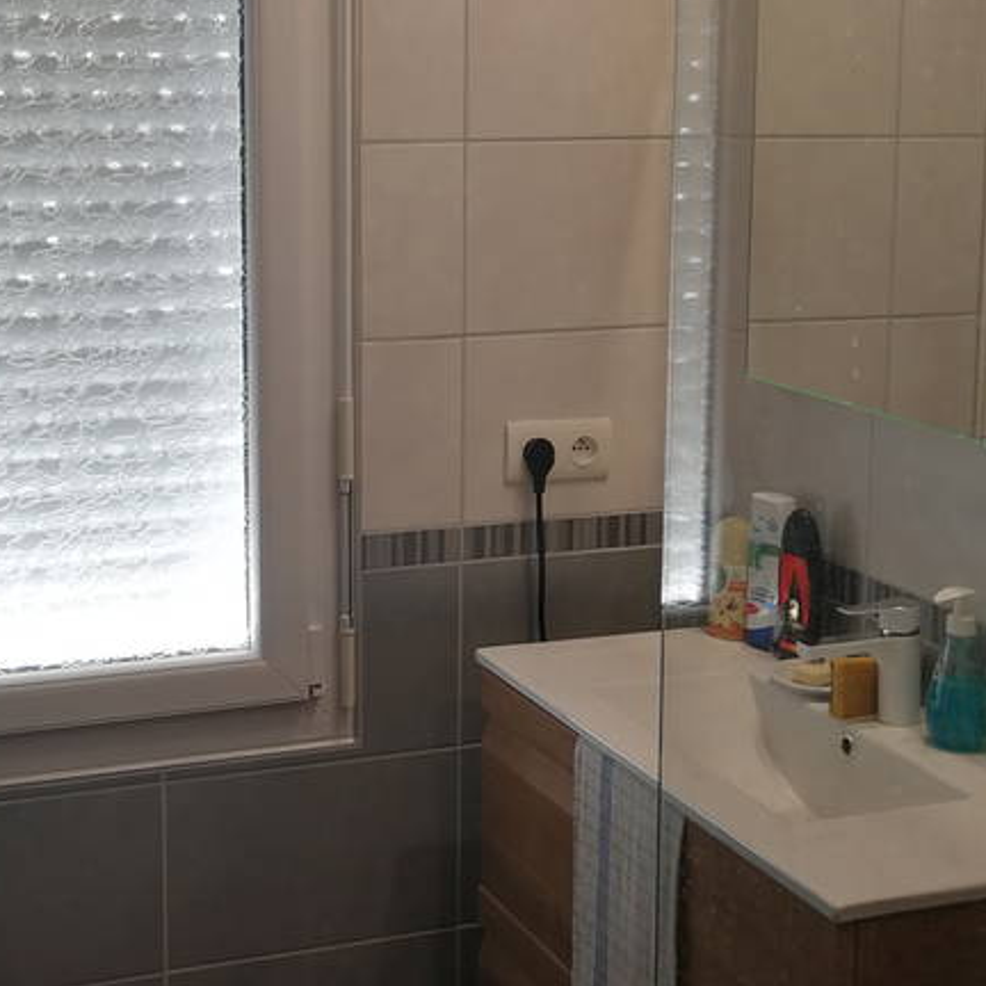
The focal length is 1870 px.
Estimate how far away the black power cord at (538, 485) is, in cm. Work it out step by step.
Endpoints: (538, 436), (538, 641)
Actual span ≈ 27.0 cm
Span in the image = 641 - 436 = 205 px
Depth = focal length × actual span / span in the image = 1870 × 27.0 / 205 = 246.3 cm
